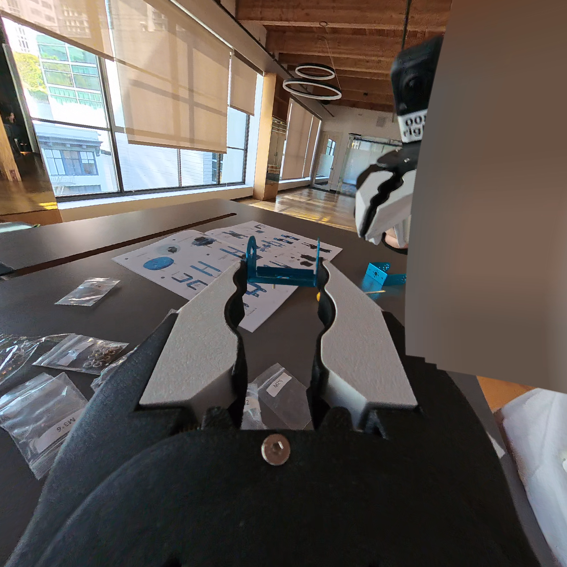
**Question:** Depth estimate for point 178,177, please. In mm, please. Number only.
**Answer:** 4517

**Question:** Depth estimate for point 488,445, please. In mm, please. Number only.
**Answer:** 54

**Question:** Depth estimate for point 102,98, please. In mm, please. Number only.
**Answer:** 3004

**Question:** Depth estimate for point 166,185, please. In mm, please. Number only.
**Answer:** 4337

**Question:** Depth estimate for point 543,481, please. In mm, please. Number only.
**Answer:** 184

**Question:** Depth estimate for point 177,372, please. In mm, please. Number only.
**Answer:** 70

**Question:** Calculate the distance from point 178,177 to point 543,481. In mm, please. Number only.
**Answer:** 5322

